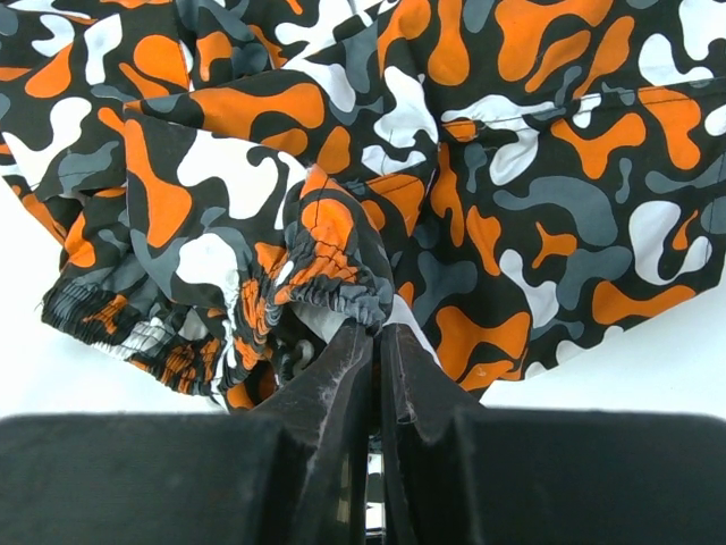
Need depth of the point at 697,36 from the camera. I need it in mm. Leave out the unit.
241
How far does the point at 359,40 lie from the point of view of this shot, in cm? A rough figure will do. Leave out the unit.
26
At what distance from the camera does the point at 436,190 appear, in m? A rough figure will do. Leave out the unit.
0.27
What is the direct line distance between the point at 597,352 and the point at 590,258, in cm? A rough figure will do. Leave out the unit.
7
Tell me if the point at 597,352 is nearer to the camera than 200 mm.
No.
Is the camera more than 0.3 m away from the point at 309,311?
No.
